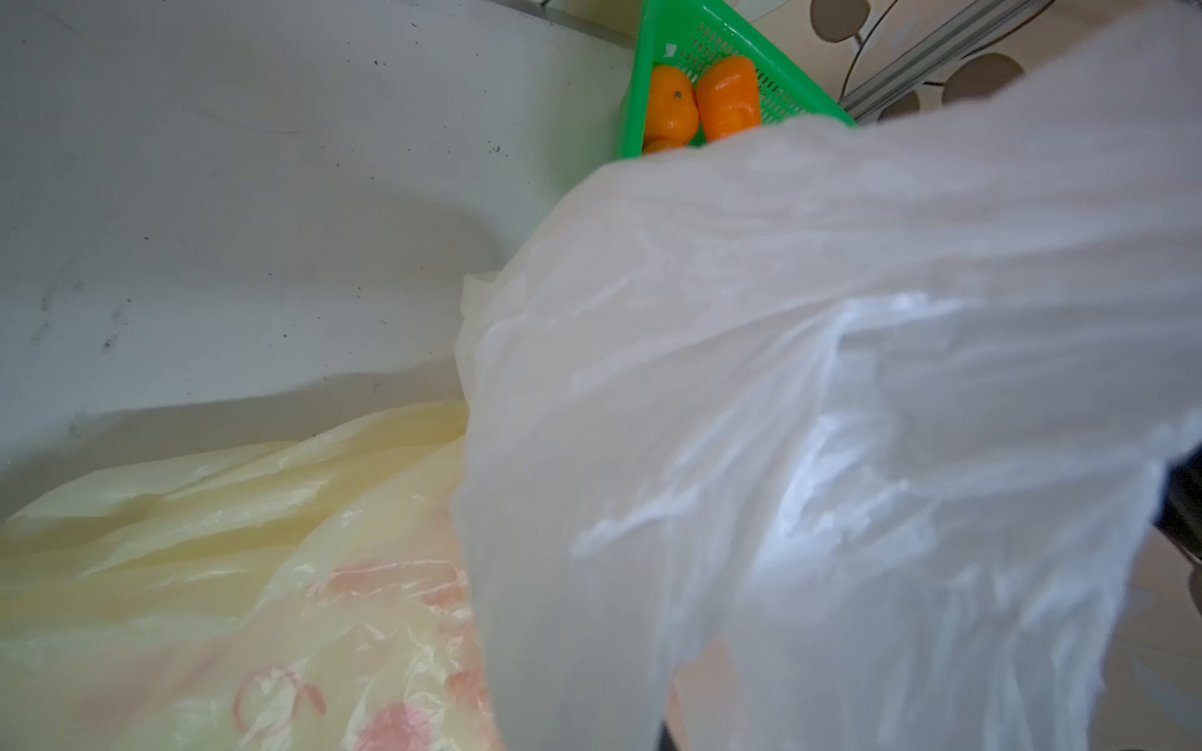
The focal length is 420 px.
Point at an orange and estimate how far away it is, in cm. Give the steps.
Location: (728, 84)
Edge pixels: (698, 104), (759, 89)
Apparent size = sqrt((759 - 698)^2 + (104 - 89)^2) = 63 px
Real size ≈ 5.6 cm
Distance = focal length * real size / apparent size = 420 * 5.6 / 63 = 37.3 cm
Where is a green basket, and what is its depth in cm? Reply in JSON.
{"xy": [690, 32], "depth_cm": 37.6}
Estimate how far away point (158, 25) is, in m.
0.251
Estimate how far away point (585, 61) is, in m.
0.415
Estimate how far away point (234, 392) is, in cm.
24.1
